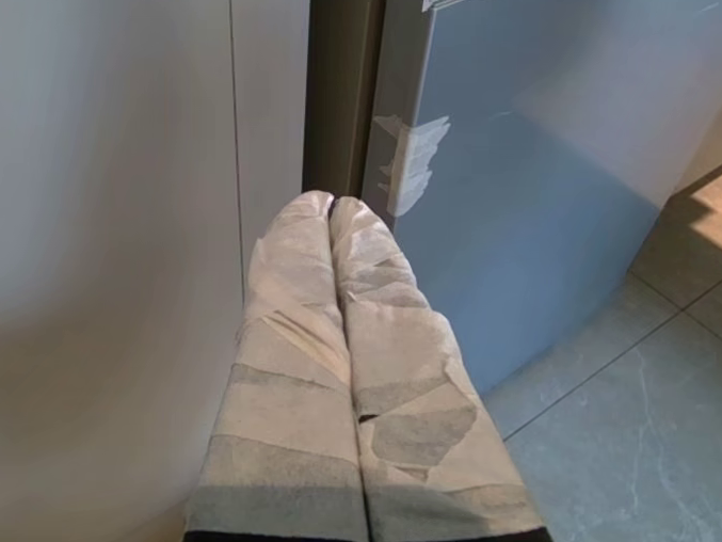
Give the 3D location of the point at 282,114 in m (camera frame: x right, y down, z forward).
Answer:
(-0.062, -0.118, 0.523)

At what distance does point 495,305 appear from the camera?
2.844 ft

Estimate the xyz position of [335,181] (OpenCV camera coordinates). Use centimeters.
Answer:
(-2.4, -7.6, 59.6)

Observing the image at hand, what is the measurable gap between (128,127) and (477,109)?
10.56 inches

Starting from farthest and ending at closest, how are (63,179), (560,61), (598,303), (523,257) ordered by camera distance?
(598,303) → (523,257) → (560,61) → (63,179)

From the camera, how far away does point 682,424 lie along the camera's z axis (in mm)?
1159

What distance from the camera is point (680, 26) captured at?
0.704 m

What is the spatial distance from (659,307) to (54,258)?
1.131 meters

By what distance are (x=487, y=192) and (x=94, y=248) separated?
0.357m

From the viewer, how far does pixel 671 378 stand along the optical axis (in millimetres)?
1214

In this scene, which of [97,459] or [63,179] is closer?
[63,179]

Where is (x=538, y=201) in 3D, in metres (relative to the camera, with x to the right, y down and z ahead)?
(0.178, -0.072, 0.748)

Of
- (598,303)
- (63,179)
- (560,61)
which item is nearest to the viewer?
(63,179)

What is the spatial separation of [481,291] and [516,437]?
38.6cm

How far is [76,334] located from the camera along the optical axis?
0.516 metres

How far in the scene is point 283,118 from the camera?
0.526 m

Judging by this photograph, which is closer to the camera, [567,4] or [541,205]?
[567,4]

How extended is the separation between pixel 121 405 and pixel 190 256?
0.173 meters

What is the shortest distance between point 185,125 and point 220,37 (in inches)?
2.51

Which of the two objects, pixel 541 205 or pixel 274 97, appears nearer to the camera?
pixel 274 97

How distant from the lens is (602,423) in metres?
1.145

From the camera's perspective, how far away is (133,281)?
0.523 meters

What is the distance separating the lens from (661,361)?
123.5 cm
